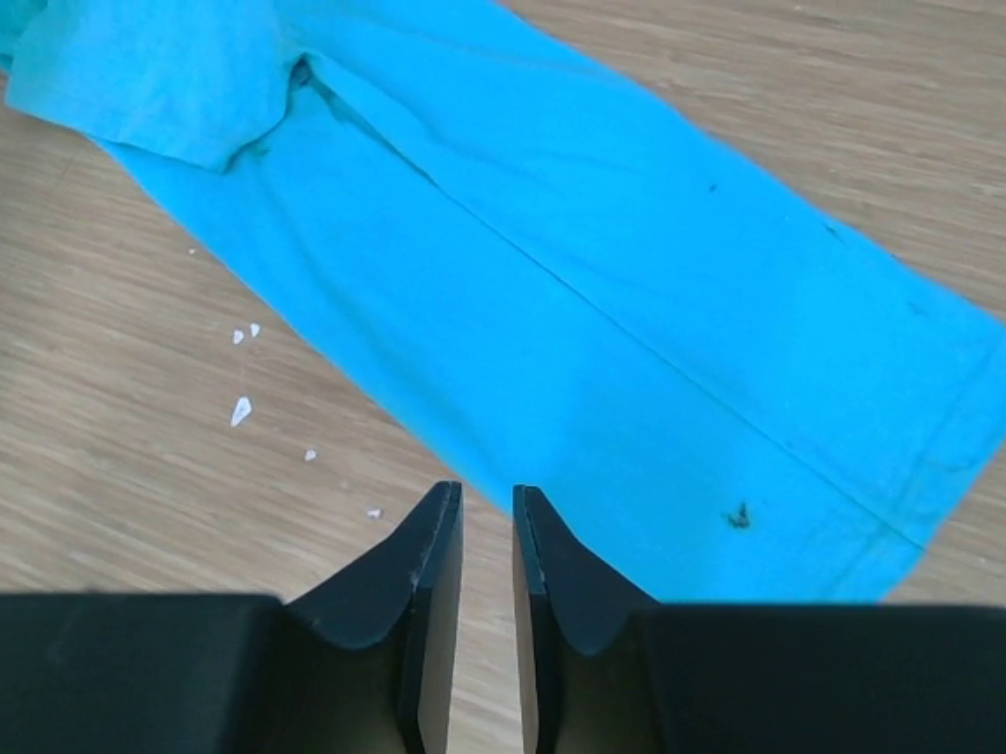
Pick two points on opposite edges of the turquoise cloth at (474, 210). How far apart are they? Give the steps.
Physical span ≈ 20.7 cm
Opposite edges: (361, 385), (577, 54)
Apparent span = √((577 − 361)² + (385 − 54)²) = 395 px
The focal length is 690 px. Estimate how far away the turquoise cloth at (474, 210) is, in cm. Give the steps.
Distance from the camera = focal length × physical span / apparent span = 690 × 20.7 / 395 = 36.2 cm
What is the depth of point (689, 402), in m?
0.33
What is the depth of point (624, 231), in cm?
34.3
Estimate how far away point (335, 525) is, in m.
0.35
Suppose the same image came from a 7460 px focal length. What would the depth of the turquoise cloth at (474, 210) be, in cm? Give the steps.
Distance from the camera = focal length × physical span / apparent span = 7460 × 20.7 / 395 = 390.9 cm
